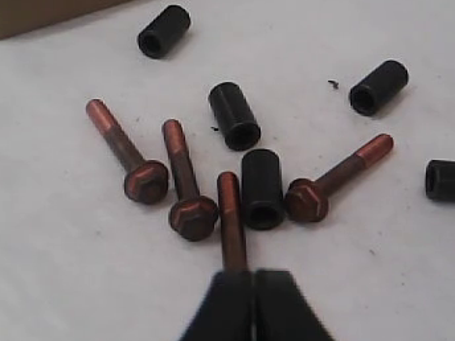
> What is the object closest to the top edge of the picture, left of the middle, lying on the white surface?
It is a short black hollow cylinder, like a sleeve.
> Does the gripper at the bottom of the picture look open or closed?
It looks closed or nearly closed.
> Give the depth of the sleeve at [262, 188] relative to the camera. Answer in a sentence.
I'd say 26.6 centimetres.
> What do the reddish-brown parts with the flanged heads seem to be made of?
They seem to be made of metal.
